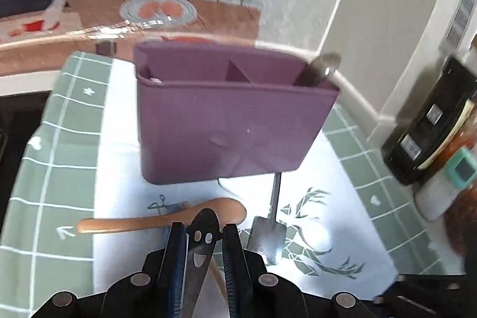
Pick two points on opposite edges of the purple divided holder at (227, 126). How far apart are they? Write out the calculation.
True size ≈ 13.6 cm
Edge pixels: (233, 44), (241, 177)
Size in the image = √((241 − 233)² + (177 − 44)²) = 133 px
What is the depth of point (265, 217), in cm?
23.5
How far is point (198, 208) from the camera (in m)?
0.229
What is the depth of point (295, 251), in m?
0.219
